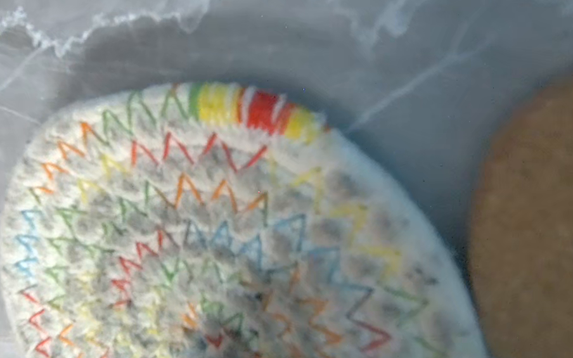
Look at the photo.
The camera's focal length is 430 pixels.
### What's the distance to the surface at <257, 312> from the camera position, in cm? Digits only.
8.8

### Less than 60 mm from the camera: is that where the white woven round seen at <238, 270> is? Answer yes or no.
no

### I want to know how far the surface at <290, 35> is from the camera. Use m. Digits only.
0.077

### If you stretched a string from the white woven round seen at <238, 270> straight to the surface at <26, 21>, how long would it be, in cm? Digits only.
7.3

